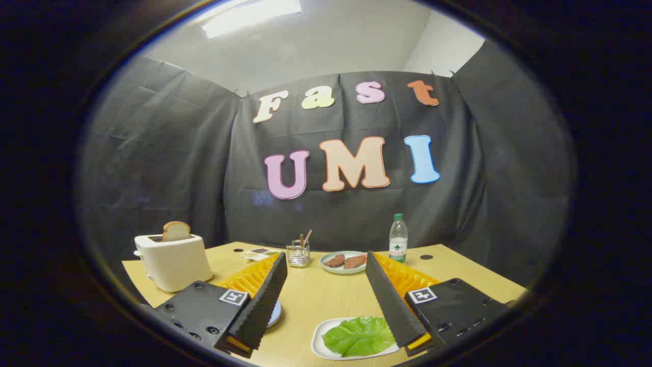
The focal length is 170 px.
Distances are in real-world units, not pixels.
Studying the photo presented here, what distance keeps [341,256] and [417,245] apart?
428mm

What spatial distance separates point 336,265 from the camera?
558 millimetres

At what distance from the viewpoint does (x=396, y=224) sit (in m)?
0.508

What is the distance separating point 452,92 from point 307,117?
3.725ft

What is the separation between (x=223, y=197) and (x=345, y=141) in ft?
3.156

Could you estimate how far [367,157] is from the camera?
0.891m

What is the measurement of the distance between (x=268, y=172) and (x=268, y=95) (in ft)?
2.774

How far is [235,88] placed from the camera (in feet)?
3.948

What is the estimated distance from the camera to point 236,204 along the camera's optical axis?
3.326ft

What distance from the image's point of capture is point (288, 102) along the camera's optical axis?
109.0 cm

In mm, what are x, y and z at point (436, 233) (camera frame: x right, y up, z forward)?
(559, -262, 732)

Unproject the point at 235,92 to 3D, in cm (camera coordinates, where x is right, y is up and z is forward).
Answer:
(-93.2, 109.4, 116.2)

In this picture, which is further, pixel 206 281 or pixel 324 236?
pixel 324 236

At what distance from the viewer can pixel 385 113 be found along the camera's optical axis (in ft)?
2.974

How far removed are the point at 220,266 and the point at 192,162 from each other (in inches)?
30.54

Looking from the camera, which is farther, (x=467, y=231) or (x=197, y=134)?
(x=197, y=134)

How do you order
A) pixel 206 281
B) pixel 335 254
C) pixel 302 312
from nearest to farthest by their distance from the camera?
1. pixel 302 312
2. pixel 206 281
3. pixel 335 254

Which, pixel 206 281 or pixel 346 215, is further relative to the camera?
pixel 346 215

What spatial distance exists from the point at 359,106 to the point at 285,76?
91.2cm

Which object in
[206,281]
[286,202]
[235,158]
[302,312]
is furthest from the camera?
[235,158]

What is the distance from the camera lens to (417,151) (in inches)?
32.67

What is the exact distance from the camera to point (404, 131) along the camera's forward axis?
86.5 cm

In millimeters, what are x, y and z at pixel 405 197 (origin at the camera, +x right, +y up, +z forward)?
(393, -42, 817)
